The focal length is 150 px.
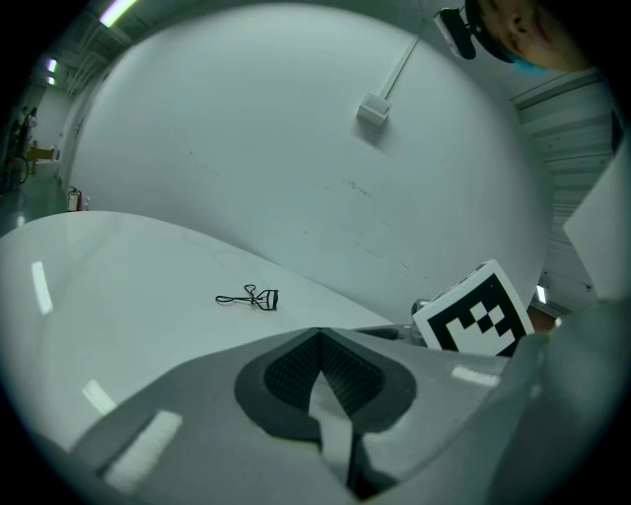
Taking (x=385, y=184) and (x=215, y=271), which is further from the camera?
(x=385, y=184)

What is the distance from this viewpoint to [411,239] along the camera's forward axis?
434mm

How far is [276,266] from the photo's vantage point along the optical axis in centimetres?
42.7

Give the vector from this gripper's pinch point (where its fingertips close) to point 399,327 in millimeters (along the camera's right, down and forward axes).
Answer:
(87, 31, 38)

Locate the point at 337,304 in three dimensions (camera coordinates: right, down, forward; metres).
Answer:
(0.055, 0.132, 0.384)

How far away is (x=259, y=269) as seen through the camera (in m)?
0.357

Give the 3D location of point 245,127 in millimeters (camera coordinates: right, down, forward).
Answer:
(-225, -397, 353)

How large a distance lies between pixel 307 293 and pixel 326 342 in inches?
10.59

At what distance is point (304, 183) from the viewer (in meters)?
0.397

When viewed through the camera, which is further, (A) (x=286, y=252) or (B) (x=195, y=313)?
(A) (x=286, y=252)

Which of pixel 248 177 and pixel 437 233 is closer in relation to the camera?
pixel 248 177

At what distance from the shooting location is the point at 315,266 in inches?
17.63

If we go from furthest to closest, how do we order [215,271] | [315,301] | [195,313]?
[315,301] → [215,271] → [195,313]

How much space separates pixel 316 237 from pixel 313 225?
0.036 m

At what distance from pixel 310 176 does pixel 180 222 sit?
1.550 feet

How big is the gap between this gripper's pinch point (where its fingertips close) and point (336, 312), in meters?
0.252

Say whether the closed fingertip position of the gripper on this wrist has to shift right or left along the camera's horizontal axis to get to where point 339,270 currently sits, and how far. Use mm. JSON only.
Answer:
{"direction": "right", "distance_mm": 61}

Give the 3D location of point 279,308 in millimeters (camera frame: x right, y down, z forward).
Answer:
(-69, 98, 258)

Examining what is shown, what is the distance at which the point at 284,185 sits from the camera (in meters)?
0.398

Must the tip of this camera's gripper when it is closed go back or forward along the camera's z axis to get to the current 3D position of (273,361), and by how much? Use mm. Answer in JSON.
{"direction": "back", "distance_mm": 48}

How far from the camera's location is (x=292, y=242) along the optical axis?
43.1cm

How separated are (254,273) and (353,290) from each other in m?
0.304

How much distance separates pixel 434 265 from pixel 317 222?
0.440 meters

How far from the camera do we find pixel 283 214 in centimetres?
41.5

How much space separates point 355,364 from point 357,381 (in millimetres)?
10

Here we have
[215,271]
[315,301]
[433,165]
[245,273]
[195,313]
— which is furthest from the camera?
[433,165]

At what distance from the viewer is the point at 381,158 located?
0.381m
